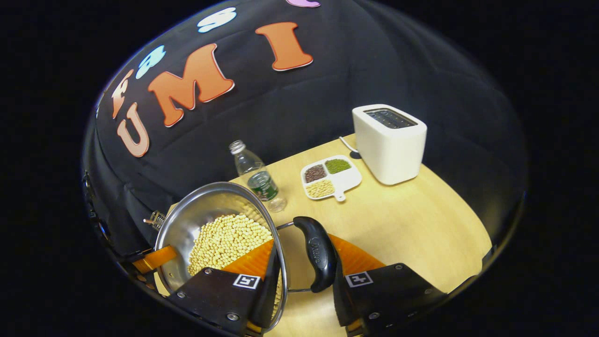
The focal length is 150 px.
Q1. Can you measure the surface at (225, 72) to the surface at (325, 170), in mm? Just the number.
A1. 551

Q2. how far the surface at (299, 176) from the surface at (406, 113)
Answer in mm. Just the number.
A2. 710

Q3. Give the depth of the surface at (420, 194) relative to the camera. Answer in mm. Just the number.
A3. 270

